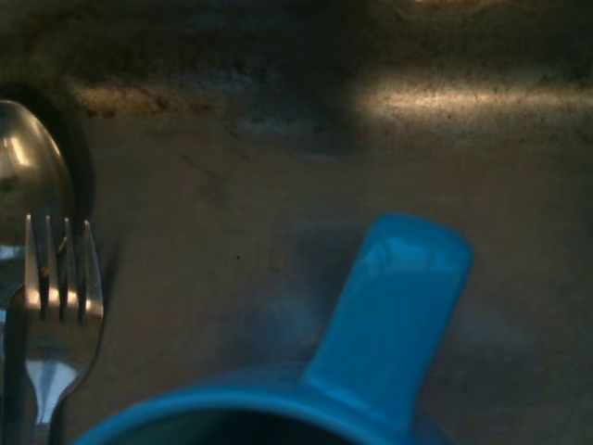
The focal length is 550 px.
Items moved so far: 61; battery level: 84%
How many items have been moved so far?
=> 61 items
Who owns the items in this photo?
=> I can't tell from the photo who owns them.
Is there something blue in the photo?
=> Yes, there is a blue object with a handle.
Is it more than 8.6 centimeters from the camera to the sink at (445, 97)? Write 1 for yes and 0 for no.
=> 1
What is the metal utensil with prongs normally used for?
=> Picking up and eating food
